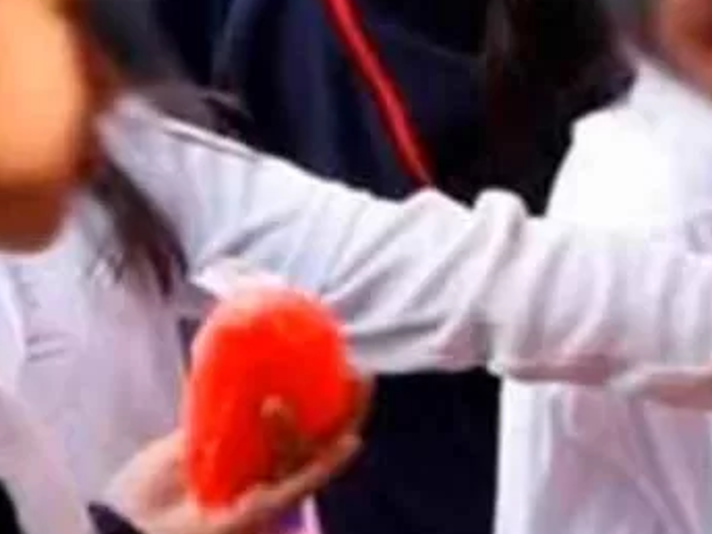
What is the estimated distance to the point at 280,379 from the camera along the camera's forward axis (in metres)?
1.81

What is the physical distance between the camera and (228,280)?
6.95 feet

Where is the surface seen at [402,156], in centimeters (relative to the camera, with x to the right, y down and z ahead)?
(3, -7, 257)

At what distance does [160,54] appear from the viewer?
1.84 meters

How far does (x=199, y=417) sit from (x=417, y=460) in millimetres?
874

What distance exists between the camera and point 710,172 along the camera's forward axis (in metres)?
2.19

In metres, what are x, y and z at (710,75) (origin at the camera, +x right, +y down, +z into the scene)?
(0.19, -0.10, 2.11)

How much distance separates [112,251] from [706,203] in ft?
1.36

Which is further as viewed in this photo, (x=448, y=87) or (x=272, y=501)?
(x=448, y=87)

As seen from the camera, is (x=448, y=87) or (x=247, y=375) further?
(x=448, y=87)

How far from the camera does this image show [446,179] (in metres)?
2.57

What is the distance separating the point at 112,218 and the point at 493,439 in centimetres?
92

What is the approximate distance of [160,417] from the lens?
94.0 inches

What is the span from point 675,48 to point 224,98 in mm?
623

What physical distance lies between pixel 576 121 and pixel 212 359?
69 cm

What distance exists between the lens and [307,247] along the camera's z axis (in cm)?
222

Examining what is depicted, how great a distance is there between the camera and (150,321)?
2.40 metres

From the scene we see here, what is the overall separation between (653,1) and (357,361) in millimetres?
267

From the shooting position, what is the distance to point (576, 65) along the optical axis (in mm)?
2469

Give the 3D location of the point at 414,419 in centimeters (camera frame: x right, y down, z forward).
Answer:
(4, 10, 268)
